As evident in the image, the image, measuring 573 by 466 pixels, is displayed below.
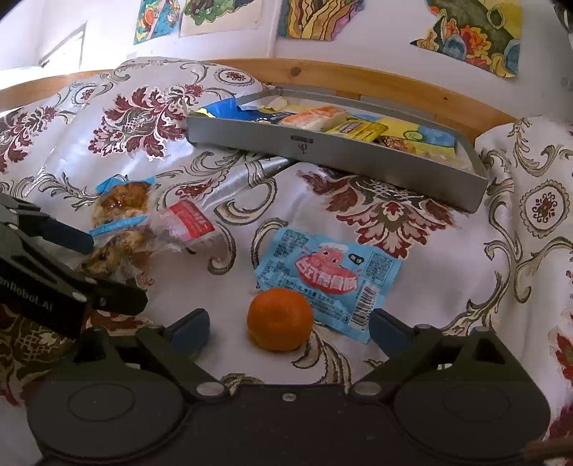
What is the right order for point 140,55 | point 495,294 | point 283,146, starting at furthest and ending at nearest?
point 140,55, point 283,146, point 495,294

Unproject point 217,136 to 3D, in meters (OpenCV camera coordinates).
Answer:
(-0.086, -0.132, 0.293)

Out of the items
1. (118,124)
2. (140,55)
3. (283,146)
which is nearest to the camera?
(283,146)

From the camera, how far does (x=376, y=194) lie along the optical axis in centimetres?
21.3

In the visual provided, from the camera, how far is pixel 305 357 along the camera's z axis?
0.449 feet

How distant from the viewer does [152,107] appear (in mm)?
322

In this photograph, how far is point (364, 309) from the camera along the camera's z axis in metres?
0.160

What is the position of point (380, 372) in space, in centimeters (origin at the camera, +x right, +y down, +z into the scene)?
(2.4, 3.3, 6.2)

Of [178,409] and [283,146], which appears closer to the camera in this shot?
[178,409]

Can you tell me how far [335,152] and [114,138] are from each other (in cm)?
28.8

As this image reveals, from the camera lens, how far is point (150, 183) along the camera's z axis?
25.8 cm

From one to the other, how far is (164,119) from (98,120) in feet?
0.332

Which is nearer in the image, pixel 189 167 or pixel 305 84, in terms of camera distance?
pixel 189 167

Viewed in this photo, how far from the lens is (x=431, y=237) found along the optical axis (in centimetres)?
17.8

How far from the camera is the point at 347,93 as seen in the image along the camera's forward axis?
42.1 cm

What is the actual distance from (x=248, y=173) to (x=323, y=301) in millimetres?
141

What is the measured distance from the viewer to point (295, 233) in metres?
0.194

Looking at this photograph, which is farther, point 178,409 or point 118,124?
point 118,124

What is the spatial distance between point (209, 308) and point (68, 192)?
0.222m

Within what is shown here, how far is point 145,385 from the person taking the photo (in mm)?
52

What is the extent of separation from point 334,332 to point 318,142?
0.565 feet

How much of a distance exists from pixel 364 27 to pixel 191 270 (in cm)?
55.3

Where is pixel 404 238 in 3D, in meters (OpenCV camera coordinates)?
(0.083, -0.006, 0.181)
